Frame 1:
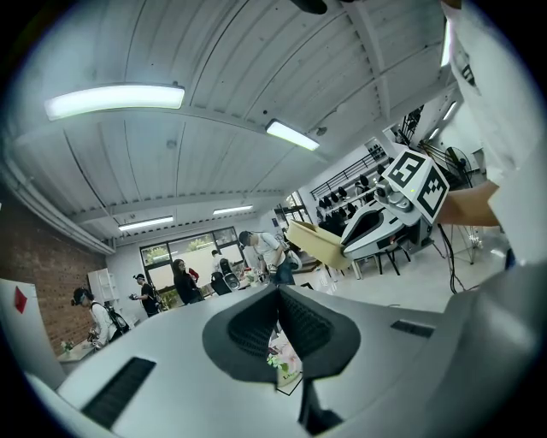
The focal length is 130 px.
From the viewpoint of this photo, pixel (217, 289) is 1.92 m away.
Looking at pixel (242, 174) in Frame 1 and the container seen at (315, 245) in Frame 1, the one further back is pixel (242, 174) in Frame 1.
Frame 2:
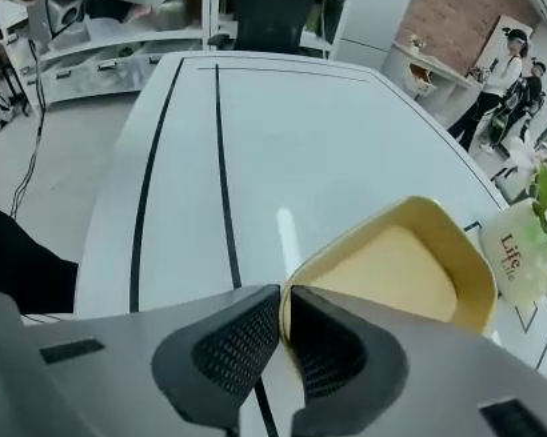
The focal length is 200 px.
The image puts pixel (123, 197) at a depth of 0.17 m.
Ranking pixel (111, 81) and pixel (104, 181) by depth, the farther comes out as pixel (111, 81).
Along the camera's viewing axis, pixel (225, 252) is 0.16 m out.
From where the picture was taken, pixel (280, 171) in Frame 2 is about 0.21 m away.
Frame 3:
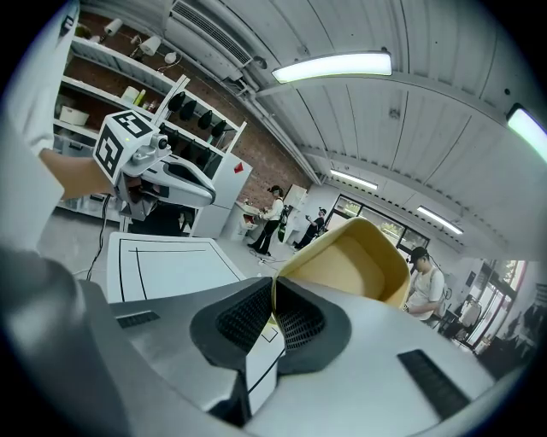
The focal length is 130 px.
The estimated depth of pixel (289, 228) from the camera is 4.15 m.
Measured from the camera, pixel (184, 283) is 0.42 m away.
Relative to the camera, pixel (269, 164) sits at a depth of 3.25 m.
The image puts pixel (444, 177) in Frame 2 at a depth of 0.25 m.
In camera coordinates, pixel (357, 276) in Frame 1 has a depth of 2.04 m.
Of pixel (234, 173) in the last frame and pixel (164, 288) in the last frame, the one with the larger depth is pixel (234, 173) in the last frame.
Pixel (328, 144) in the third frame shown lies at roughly 2.61 m from the camera.
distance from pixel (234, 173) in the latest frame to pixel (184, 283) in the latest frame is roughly 1.90 m
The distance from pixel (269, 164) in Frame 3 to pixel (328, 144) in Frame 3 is 1.53 m.
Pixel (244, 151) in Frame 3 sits 2.61 m from the camera.
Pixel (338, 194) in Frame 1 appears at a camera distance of 2.88 m.
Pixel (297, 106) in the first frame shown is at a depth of 1.56 m.
